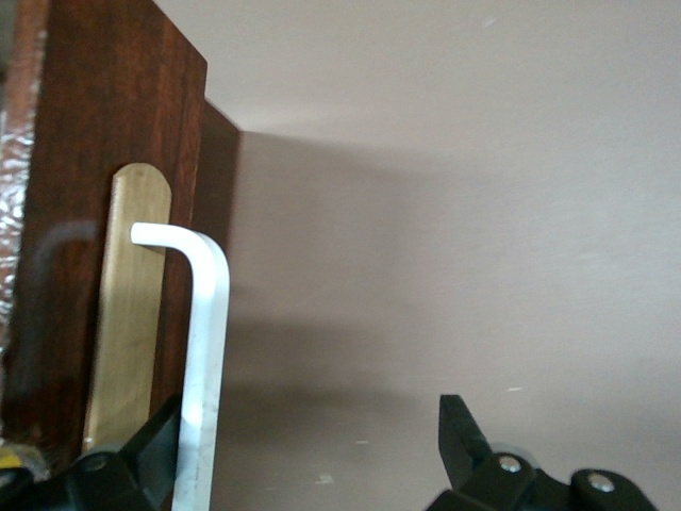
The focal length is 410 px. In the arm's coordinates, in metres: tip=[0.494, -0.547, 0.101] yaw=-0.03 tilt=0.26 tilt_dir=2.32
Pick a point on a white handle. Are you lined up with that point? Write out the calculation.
White handle: at (202, 250)
Where the gripper would land: (359, 370)
Gap right in the image ≈ -0.031 m
Gap up in the image ≈ 0.063 m
Image right, in the arm's axes = (cos(yaw), sin(yaw)) = (cos(-0.03), sin(-0.03)) = (1.000, -0.030)
Image up, in the arm's axes = (-sin(yaw), cos(yaw)) = (0.030, 1.000)
Move = gap right * image right + gap up * image up = -0.031 * (1.000, -0.030) + 0.063 * (0.030, 1.000) = (-0.029, 0.064) m
New position = tip + move = (0.494, -0.547) + (-0.029, 0.064) = (0.465, -0.483) m
Distance to move = sqrt((-0.029)^2 + 0.064^2) = 0.070 m
Lined up (within 0.02 m)? 0.070 >= 0.02, so no
